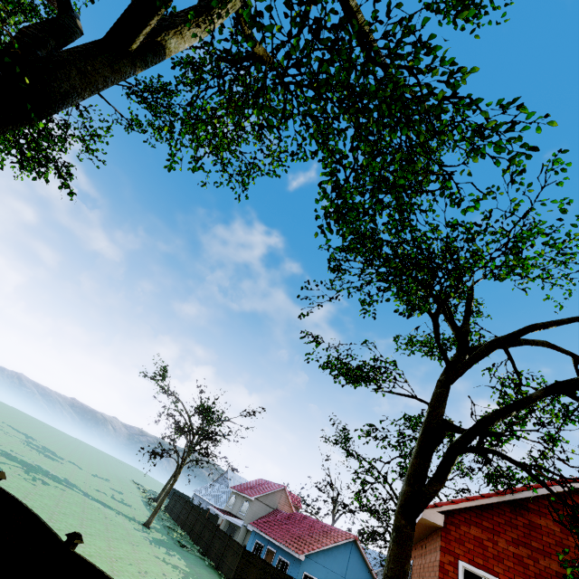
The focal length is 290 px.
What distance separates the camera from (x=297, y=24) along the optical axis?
9.89 ft

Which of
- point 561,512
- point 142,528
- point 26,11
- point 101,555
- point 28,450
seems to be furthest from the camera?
point 28,450

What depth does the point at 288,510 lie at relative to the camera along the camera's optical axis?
140 ft

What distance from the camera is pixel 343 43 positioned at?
3.64 meters

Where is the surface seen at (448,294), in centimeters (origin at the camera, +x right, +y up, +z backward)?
(530, -17, -966)

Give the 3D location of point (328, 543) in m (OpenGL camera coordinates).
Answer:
(3.58, -23.08, -26.33)

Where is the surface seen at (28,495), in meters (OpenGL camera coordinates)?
(-15.78, -12.44, -17.50)

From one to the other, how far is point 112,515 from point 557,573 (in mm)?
29566

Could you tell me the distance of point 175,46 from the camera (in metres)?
6.47

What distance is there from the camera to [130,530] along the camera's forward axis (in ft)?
73.5

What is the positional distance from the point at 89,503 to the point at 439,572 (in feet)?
89.2

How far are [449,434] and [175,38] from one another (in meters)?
20.0

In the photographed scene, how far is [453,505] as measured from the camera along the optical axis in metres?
9.30

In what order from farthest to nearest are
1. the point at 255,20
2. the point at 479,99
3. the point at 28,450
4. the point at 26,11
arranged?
1. the point at 28,450
2. the point at 26,11
3. the point at 479,99
4. the point at 255,20

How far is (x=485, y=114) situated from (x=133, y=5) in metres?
7.57

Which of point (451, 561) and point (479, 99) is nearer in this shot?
point (479, 99)

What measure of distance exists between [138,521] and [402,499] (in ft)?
103

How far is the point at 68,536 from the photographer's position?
636 cm

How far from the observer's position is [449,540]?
898cm

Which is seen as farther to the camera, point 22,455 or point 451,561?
point 22,455

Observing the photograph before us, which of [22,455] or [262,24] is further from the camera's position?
[22,455]

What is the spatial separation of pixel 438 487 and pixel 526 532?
4217mm

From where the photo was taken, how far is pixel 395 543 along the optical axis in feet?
23.9
